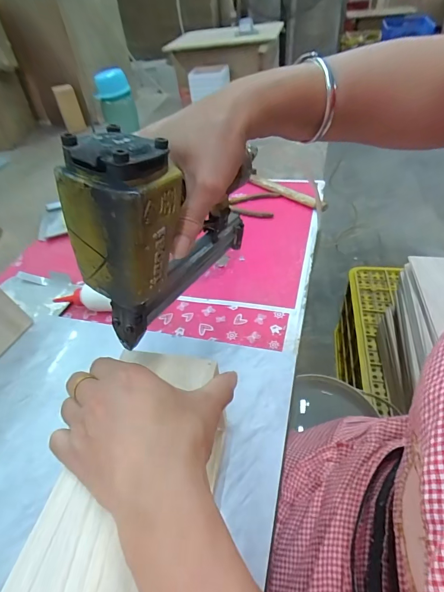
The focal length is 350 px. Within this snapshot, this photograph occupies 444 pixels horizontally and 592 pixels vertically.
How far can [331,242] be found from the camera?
5.572 feet

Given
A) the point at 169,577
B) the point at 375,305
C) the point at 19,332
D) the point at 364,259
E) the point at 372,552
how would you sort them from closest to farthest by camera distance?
1. the point at 169,577
2. the point at 372,552
3. the point at 19,332
4. the point at 375,305
5. the point at 364,259

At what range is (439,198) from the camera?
1.821 metres

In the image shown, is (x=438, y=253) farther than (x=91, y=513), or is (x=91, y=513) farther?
(x=438, y=253)

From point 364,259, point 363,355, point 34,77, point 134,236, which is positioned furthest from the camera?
point 364,259

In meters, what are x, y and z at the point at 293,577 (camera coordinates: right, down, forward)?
(0.065, 0.255, 0.313)

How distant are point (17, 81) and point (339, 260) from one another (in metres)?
1.421

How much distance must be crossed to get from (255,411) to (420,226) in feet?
5.768

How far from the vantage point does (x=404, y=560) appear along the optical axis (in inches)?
8.52

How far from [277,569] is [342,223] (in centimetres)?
163.6

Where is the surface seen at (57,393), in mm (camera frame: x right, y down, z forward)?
(-206, 121, 433)

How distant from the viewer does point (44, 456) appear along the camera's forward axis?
1.227 ft

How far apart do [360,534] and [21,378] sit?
16.66 inches

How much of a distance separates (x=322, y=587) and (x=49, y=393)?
35.5cm

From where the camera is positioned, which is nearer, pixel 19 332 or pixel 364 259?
pixel 19 332

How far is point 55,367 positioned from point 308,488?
34.5 centimetres

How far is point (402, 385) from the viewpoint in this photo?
70.2 centimetres

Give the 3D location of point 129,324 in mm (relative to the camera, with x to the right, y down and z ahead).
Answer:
(-74, 23, 278)

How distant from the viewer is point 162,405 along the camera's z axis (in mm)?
219

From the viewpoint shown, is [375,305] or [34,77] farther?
[34,77]

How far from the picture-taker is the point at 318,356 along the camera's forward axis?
1.243 m

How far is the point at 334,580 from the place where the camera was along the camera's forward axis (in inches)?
11.02

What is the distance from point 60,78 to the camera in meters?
1.168
